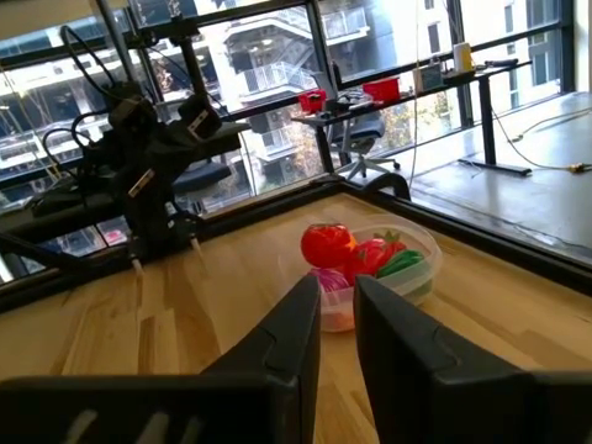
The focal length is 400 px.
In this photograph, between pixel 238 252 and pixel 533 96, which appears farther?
pixel 533 96

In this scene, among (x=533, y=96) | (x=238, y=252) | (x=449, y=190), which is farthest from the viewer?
(x=533, y=96)

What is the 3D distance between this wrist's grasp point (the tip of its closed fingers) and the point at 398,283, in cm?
27.6

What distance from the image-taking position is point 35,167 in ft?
11.06

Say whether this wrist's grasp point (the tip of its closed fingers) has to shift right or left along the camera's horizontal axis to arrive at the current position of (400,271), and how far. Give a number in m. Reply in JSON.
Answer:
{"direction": "right", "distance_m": 0.083}

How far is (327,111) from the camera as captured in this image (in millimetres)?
2762

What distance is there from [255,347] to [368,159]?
387.2 centimetres

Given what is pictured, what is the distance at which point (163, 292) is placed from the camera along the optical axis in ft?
1.92

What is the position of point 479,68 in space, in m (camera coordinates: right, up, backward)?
(1.375, 1.153, -2.982)

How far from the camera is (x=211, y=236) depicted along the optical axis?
0.76m

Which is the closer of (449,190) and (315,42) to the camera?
(449,190)

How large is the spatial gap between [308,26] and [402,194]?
340.9 cm

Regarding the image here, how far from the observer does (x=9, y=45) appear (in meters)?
3.16

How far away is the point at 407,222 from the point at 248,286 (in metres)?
0.25

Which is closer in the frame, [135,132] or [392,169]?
[135,132]

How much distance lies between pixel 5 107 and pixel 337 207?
356.6 centimetres

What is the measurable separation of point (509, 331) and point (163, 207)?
56.6 cm

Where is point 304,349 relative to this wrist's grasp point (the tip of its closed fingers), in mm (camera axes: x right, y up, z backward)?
(-12, -2, 42)

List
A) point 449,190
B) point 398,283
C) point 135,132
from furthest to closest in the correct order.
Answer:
1. point 449,190
2. point 135,132
3. point 398,283

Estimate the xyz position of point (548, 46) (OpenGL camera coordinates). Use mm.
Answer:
(2719, 1896, -4252)

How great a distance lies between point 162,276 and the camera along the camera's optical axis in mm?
647

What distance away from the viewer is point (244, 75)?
3.61m

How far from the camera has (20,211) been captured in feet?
3.84

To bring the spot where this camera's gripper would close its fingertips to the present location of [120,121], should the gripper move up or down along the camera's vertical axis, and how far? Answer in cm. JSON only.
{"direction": "up", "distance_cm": 16.1}

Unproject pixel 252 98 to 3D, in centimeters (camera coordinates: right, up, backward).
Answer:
(-39.4, 112.0, -365.7)

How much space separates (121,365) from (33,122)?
360.3 centimetres

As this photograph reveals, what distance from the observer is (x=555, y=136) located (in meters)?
3.50
